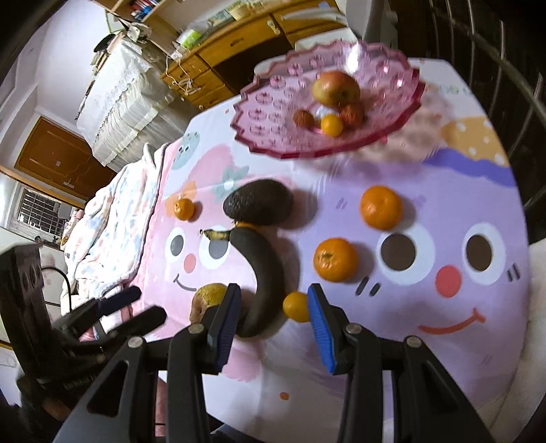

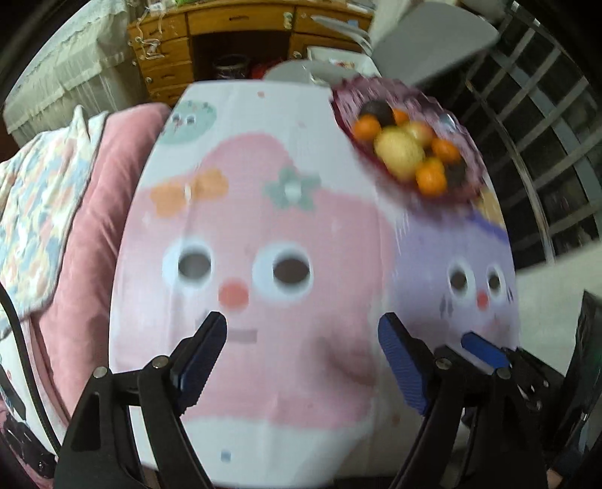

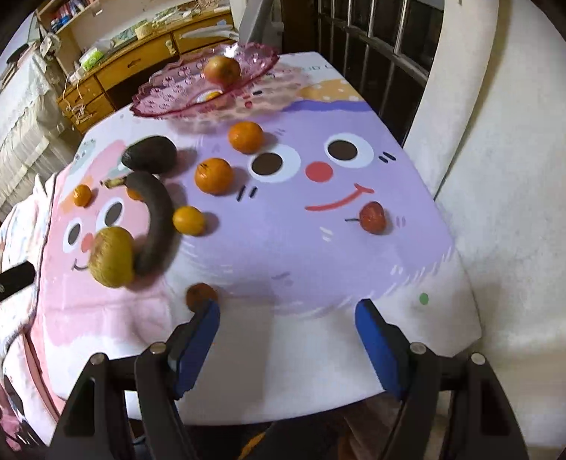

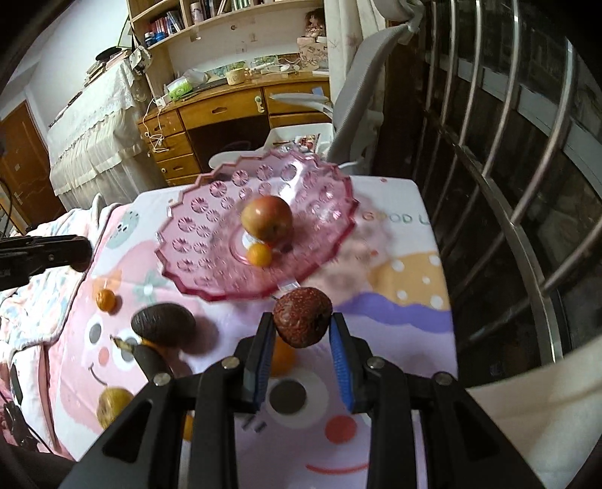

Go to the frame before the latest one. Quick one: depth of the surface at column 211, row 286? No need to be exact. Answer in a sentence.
The depth is 220 millimeters.

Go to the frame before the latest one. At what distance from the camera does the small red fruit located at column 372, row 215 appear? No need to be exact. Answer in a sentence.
It's 210 millimeters away.

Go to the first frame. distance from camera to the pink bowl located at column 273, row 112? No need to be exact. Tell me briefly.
Maybe 294 millimeters.

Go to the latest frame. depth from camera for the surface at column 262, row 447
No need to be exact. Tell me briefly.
About 177 millimeters.

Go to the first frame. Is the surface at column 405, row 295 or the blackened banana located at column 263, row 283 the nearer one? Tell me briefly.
Looks like the surface at column 405, row 295.

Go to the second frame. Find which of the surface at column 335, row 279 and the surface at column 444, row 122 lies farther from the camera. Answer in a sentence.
The surface at column 444, row 122 is farther.

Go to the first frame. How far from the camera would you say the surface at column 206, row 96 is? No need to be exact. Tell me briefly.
1135 millimeters.

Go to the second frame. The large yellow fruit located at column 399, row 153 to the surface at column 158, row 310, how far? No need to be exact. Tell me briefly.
342 millimeters or so.

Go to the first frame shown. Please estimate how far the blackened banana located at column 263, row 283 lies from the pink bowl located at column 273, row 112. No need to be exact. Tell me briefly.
approx 259 millimeters

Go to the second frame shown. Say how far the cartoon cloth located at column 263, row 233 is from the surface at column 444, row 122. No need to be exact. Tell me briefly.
Estimated: 386 millimeters.

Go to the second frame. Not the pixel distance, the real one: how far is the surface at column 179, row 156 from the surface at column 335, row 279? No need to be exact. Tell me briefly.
Best guess: 278 millimeters.

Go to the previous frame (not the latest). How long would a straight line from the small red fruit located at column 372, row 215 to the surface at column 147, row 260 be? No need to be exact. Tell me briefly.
Just about 238 millimeters.

